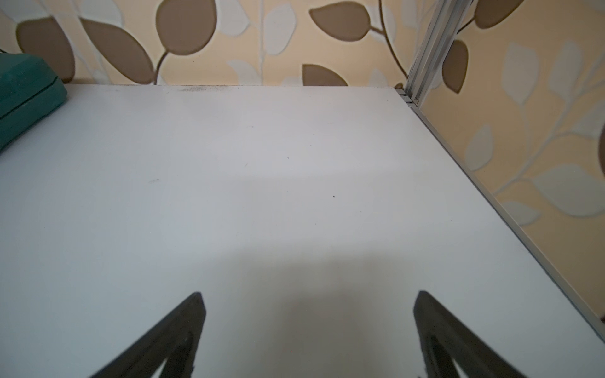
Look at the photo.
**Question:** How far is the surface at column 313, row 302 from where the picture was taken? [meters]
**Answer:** 0.167 m

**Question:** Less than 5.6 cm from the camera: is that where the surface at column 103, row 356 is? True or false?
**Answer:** false

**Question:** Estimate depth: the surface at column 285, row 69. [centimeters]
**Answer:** 41.9 cm

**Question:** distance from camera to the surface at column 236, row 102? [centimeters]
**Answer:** 36.0 cm

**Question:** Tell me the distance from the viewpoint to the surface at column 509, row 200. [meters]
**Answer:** 0.265 m

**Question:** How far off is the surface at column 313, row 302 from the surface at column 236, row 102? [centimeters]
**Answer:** 31.7 cm

